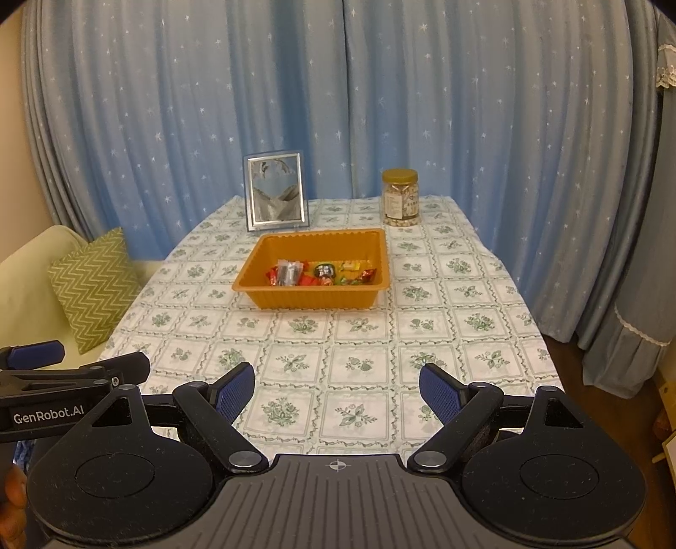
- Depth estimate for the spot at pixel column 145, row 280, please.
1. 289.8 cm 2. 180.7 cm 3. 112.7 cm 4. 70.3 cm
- 3.
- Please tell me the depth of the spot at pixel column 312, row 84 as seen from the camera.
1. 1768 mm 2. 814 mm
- 2.
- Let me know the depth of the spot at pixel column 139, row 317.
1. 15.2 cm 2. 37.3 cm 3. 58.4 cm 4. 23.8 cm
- 3.
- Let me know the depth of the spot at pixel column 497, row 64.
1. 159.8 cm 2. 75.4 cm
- 2.
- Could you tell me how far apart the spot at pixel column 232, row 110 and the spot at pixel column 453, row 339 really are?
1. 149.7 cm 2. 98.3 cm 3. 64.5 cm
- 2.
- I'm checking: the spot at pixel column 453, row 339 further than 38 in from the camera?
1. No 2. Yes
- 1.
